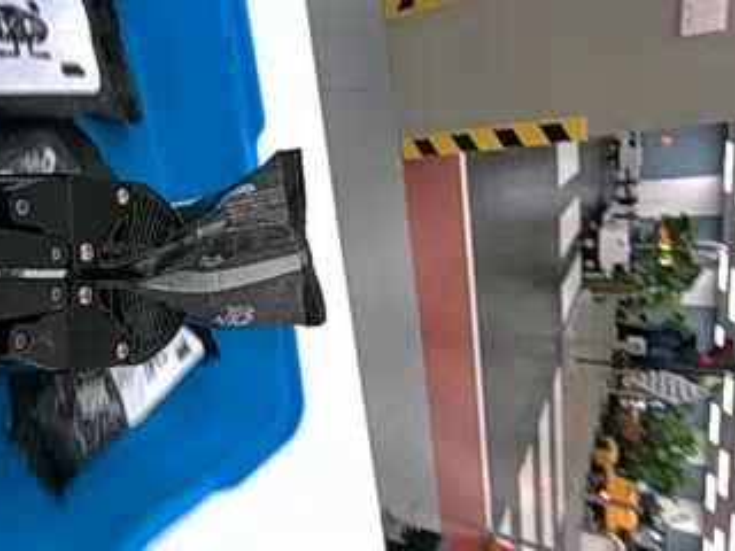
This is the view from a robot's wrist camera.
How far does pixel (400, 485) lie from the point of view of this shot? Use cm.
242.6 centimetres
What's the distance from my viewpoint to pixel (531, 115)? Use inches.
81.0 inches
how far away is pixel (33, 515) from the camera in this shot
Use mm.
237 millimetres
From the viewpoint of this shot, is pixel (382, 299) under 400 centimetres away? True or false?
true
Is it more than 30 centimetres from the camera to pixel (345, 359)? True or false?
true
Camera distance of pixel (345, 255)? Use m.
1.977 metres
